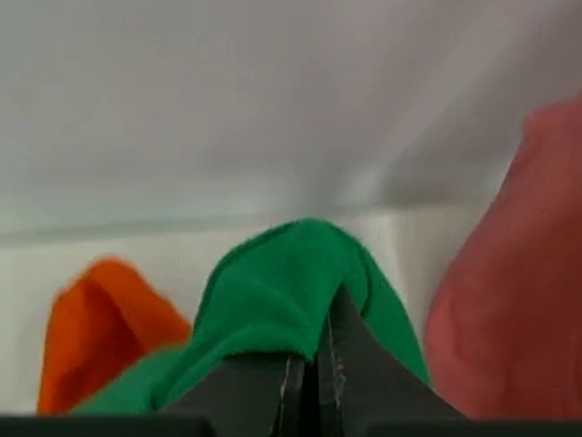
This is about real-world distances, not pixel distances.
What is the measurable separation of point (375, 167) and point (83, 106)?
231 mm

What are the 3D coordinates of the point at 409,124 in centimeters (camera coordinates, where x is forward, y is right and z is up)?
(49.4, 8.5, 6.7)

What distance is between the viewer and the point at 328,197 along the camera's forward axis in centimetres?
55.8

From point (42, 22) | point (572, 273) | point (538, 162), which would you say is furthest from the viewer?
point (572, 273)

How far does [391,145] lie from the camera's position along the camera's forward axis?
0.517 meters

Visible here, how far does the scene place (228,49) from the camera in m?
0.388

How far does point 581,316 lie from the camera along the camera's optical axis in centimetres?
48.0

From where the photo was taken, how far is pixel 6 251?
0.492m

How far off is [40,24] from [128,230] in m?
0.197

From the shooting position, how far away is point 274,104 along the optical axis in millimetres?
443

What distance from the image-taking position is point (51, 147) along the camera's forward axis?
17.63 inches

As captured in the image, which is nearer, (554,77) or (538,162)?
(538,162)

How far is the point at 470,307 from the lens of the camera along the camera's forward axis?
0.484m

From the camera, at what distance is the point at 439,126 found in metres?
0.504

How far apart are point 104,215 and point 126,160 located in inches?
2.39

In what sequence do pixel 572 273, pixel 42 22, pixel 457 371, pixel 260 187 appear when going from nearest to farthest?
pixel 42 22 < pixel 572 273 < pixel 457 371 < pixel 260 187

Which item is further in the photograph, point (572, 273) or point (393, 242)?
point (393, 242)

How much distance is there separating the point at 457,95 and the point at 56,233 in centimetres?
29.7

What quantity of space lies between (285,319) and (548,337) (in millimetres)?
433

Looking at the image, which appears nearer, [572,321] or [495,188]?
[572,321]

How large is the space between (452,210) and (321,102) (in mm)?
177

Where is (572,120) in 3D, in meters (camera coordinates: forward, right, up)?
(0.376, 0.155, 0.054)

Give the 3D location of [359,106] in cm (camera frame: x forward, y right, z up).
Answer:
(46.1, 4.5, 7.4)
